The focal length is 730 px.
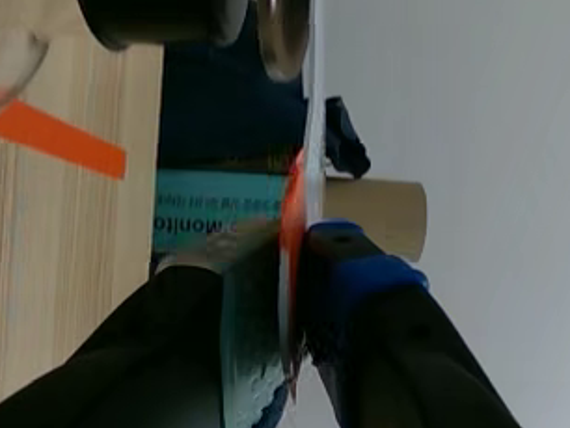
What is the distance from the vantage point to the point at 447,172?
3.678ft

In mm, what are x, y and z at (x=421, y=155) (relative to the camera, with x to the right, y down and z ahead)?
(211, -90, 1109)

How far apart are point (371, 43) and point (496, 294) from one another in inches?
20.57

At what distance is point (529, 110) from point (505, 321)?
1.455 ft

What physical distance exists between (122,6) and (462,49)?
3.021 feet

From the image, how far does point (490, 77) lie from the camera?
1.013 m

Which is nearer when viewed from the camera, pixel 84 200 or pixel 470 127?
pixel 84 200

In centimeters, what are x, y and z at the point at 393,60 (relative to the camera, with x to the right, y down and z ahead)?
(15.5, -21.7, 102.3)

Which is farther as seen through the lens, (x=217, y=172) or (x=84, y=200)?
(x=217, y=172)

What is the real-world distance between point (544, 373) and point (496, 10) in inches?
29.70

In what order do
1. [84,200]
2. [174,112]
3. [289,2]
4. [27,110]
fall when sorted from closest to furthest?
[289,2] < [27,110] < [84,200] < [174,112]

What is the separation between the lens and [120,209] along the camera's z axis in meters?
0.471

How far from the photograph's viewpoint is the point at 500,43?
98.1 cm

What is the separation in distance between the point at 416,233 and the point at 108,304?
0.925ft

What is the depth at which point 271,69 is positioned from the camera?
139 millimetres

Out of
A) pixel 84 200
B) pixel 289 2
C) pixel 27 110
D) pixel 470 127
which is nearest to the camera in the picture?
pixel 289 2

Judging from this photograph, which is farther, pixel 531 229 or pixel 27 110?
pixel 531 229

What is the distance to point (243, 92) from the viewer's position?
0.586 meters

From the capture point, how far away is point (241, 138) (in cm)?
58.5

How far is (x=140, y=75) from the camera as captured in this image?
0.497 meters

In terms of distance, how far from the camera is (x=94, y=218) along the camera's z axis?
0.433 m

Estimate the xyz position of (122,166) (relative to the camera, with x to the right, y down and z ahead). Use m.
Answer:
(-0.101, -0.030, 0.473)

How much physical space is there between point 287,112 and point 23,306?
293mm
